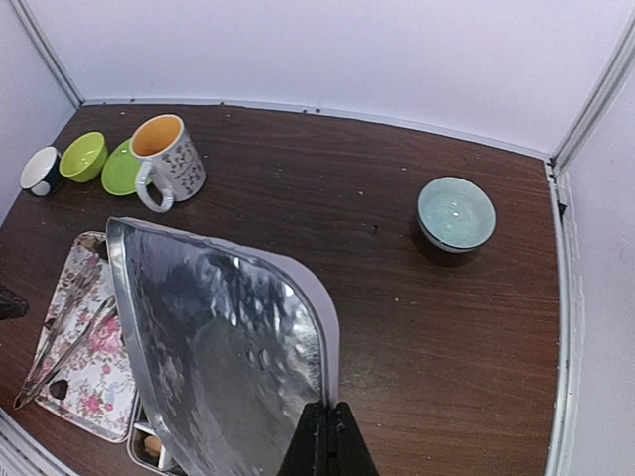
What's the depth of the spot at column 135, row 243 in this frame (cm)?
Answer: 17.2 centimetres
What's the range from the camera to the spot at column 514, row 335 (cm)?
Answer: 38.8 centimetres
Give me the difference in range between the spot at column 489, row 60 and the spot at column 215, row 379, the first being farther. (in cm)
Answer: 29.4 centimetres
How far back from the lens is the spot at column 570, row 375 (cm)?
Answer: 38.3 centimetres
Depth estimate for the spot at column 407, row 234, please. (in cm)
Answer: 46.9 centimetres
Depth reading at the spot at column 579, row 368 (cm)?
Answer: 37.9 centimetres
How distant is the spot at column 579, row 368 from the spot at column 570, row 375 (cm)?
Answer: 2.0 centimetres
